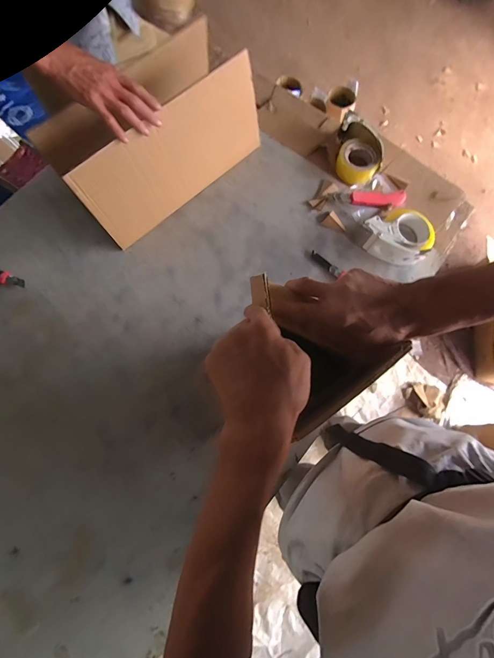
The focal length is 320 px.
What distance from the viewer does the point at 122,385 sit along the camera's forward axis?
67.2 centimetres

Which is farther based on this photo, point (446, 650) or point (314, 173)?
point (314, 173)

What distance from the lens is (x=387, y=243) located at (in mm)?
713

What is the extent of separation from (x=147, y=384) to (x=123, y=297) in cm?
20.8

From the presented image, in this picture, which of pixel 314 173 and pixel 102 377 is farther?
pixel 314 173

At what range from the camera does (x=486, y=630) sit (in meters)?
0.17

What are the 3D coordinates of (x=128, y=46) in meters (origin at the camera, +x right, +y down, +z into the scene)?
(-0.333, -0.791, 0.899)

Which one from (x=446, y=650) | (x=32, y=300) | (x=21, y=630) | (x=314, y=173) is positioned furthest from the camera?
(x=314, y=173)

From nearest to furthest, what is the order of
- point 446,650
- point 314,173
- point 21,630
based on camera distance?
1. point 446,650
2. point 21,630
3. point 314,173

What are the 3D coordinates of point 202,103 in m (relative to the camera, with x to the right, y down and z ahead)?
(-0.092, -0.464, 0.662)

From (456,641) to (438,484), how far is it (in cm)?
22.6

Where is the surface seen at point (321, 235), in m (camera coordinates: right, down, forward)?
(0.181, -0.227, 0.781)

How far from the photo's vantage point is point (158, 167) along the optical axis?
0.68 metres

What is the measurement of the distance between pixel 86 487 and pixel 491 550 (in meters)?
0.66

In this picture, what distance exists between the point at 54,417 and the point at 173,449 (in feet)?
0.80

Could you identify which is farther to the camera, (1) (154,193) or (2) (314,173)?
(2) (314,173)

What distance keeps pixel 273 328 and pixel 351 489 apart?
28.6 cm

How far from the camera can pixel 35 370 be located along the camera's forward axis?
2.193 ft

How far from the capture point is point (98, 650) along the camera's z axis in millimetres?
581

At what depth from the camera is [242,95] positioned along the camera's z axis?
698 millimetres

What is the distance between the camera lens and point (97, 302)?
726mm

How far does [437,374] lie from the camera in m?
1.43

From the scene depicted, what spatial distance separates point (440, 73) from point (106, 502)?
2.79 metres
